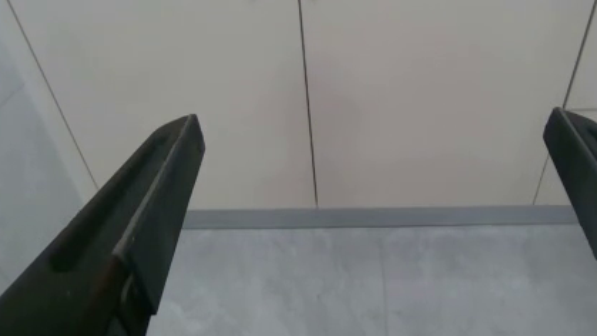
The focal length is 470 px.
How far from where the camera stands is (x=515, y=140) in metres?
0.787

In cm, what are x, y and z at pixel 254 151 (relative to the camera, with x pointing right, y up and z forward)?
(-7.6, 3.1, 83.2)

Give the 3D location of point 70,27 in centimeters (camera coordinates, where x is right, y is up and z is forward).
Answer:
(-32.5, 20.2, 68.6)

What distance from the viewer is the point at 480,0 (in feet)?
2.039

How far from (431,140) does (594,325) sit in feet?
1.517

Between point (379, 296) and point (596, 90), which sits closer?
point (596, 90)

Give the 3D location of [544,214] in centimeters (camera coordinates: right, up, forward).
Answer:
(53.4, -10.1, 96.3)

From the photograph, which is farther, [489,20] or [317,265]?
[317,265]

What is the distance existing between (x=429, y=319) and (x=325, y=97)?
45.8cm

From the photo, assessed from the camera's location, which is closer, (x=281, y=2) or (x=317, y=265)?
(x=281, y=2)

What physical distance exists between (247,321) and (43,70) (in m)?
0.546

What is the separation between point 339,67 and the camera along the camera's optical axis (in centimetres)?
70.9

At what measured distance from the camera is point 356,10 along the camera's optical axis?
0.646 meters

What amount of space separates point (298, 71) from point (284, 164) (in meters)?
0.195

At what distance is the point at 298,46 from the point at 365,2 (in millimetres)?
119

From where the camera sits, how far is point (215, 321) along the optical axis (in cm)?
89.7

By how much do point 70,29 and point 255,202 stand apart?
1.416 ft

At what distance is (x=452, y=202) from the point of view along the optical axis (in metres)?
0.905

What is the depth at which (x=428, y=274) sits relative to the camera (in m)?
0.923

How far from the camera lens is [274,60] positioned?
0.707 meters

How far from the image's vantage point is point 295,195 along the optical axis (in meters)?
0.904
